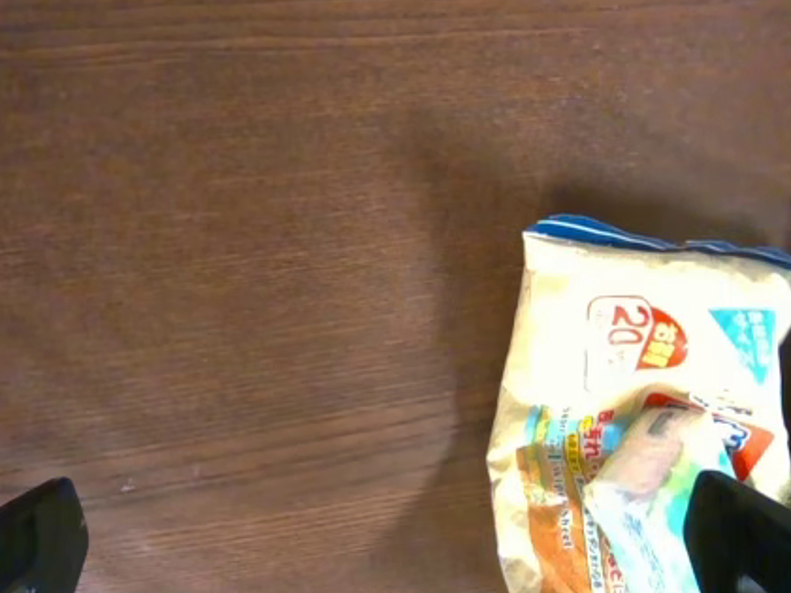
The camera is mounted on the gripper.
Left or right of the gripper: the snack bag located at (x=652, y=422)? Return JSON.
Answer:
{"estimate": "right"}
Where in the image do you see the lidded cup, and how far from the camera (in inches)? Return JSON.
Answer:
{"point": null, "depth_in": null}
